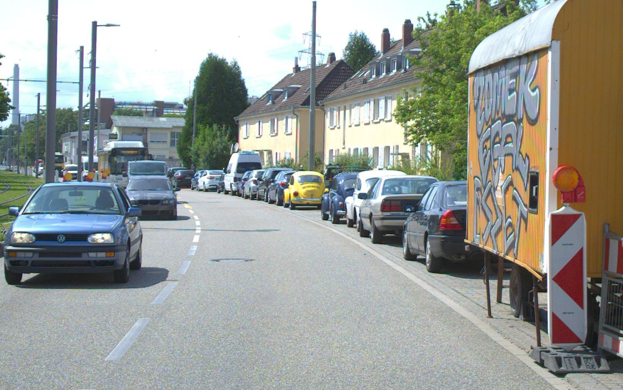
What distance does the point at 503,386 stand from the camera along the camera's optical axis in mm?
9472

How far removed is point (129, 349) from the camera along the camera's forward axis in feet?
36.7

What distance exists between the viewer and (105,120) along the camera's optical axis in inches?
2545

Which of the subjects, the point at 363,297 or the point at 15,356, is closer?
the point at 15,356

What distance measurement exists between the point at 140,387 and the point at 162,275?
382 inches

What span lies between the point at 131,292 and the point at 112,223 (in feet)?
7.04

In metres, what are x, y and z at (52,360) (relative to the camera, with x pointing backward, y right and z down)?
(-10.62, -2.11, 1.34)

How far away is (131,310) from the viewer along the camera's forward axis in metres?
14.2

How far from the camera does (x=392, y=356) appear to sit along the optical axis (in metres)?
10.8

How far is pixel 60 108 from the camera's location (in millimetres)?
37415

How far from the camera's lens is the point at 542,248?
10693 mm

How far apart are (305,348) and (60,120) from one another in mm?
27367

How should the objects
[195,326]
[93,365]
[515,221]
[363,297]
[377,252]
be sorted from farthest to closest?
[377,252], [363,297], [195,326], [515,221], [93,365]

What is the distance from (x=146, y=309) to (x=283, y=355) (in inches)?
149

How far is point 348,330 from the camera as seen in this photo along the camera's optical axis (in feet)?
41.0

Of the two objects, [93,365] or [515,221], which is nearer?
[93,365]

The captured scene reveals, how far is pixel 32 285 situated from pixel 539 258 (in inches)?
334

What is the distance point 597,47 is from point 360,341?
3.44m

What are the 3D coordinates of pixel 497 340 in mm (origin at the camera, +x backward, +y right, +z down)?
(-11857, 1698, 1314)

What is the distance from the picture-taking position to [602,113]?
1018 cm

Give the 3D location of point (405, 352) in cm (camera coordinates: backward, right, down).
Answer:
(-1101, 80, 133)

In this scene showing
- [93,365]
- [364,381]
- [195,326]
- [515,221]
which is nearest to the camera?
[364,381]

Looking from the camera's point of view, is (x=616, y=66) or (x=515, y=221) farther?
(x=515, y=221)
